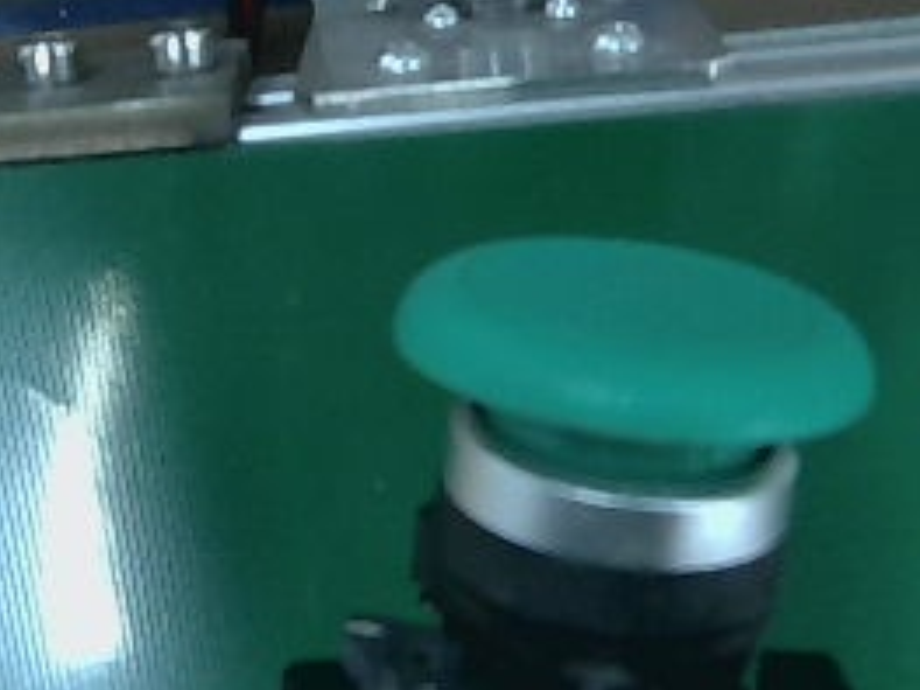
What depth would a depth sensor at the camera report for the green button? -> approximately 0.13 m
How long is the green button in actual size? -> approximately 0.04 m
